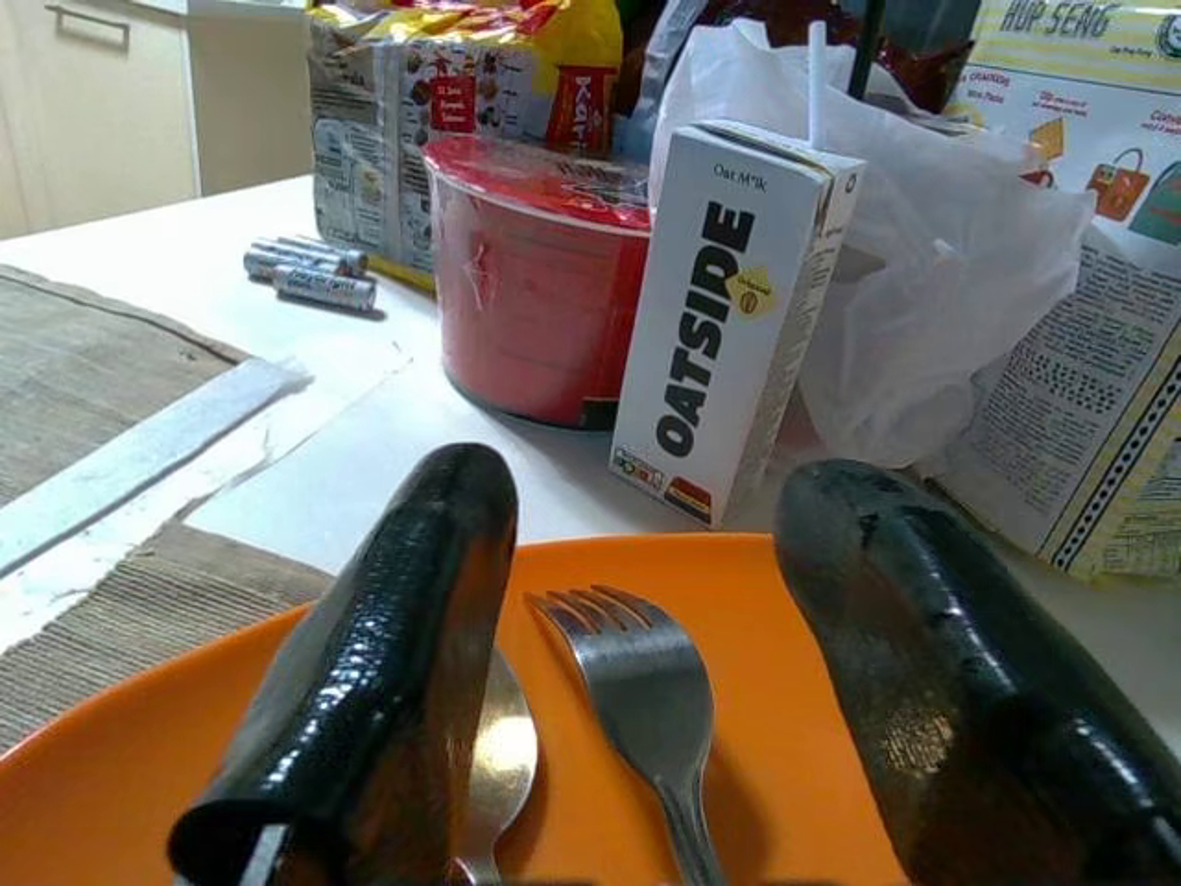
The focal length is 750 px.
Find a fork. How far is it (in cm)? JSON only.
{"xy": [639, 691], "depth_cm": 14.9}
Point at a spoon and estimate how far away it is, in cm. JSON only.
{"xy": [493, 746], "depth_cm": 13.9}
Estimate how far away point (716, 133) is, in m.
0.19
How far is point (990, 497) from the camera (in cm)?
25.4
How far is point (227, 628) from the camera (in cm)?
16.8
